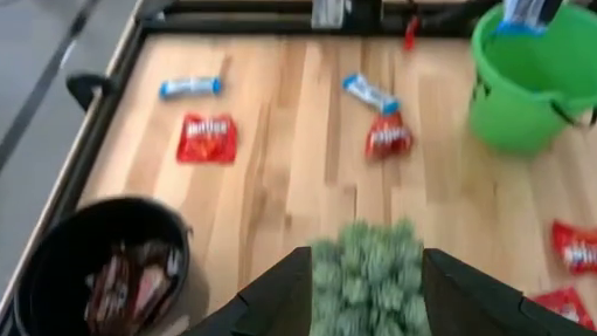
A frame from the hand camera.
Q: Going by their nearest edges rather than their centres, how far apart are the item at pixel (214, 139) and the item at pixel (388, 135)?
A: approx. 178 millimetres
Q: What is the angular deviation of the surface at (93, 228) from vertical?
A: approx. 14 deg
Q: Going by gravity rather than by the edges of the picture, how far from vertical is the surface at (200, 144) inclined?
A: approx. 76 deg
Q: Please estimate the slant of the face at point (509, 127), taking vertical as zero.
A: approx. 13 deg
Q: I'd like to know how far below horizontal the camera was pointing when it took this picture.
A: approx. 57 deg
